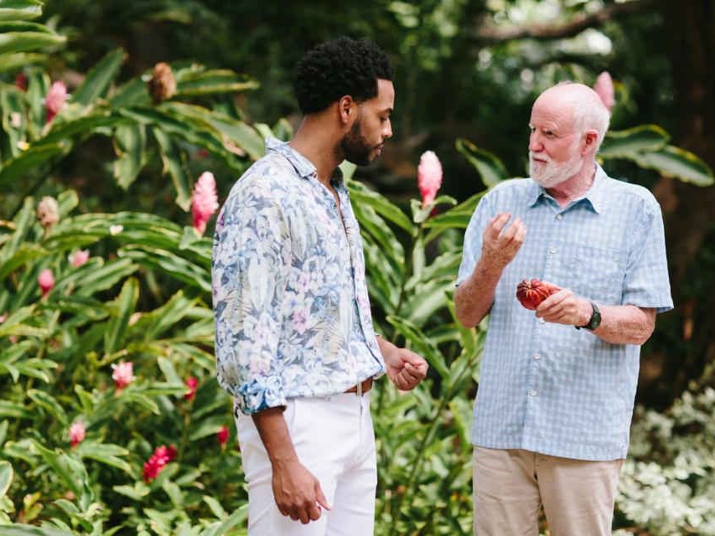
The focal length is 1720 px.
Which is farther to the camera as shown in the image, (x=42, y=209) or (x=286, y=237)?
(x=42, y=209)

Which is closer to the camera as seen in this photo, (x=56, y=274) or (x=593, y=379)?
(x=593, y=379)

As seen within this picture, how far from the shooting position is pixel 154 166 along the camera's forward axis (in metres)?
12.4

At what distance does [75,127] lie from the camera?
7.78m

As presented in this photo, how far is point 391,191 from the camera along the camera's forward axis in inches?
582

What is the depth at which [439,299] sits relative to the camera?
7158 millimetres

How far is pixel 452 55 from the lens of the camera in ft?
62.7

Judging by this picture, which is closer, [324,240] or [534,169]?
[324,240]

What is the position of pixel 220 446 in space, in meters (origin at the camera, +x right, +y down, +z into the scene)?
(-0.59, 0.77, 7.38)

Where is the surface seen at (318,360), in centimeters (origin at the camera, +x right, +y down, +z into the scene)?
(-9, 21, 390)

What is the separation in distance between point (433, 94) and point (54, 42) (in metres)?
13.3

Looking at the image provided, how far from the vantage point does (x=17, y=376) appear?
616cm

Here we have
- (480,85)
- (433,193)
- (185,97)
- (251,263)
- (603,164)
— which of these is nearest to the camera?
(251,263)

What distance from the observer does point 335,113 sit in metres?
4.03

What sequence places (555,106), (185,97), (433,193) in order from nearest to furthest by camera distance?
(555,106), (433,193), (185,97)

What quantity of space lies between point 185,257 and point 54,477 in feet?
3.90

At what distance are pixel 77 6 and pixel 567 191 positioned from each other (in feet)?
30.9

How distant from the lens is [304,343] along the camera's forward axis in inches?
153

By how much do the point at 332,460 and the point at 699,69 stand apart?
7.01 m

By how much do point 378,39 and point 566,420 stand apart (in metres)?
11.9

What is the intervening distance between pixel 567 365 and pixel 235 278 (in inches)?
54.0

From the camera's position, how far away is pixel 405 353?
439cm

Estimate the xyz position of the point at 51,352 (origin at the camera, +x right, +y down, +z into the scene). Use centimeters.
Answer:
(-134, 37, 752)
